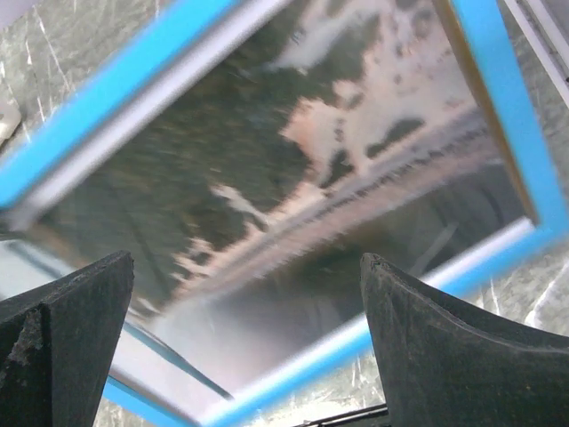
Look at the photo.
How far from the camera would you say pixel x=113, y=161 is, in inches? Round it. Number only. 9
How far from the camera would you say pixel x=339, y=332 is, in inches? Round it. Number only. 14
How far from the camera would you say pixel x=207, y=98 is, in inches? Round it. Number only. 9
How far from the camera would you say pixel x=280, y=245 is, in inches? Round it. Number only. 12
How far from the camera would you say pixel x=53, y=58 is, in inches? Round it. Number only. 23
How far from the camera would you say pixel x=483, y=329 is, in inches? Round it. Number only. 3
